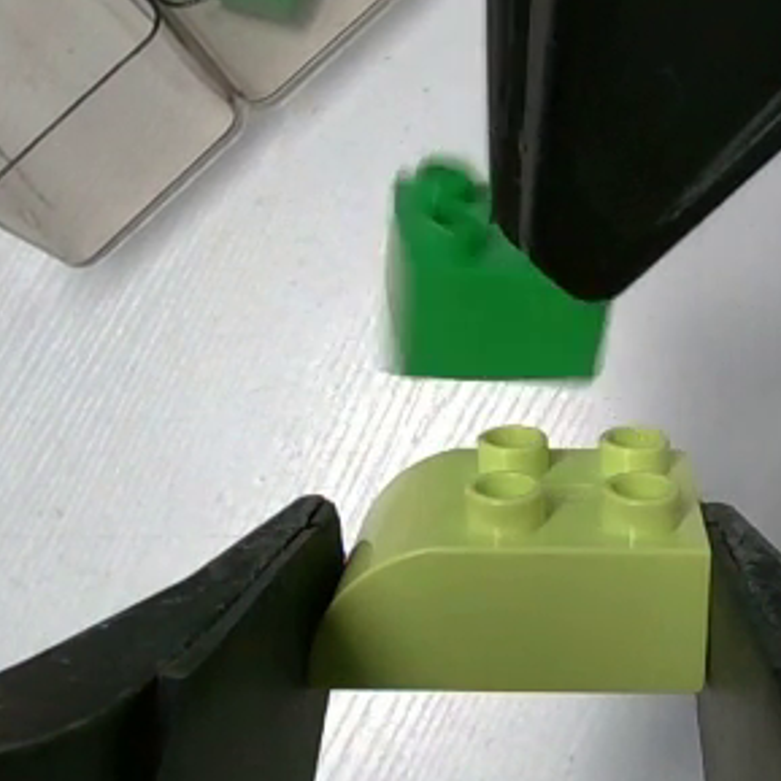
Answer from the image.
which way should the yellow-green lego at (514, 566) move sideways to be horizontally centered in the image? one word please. Left
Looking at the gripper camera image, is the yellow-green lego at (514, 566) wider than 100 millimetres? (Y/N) N
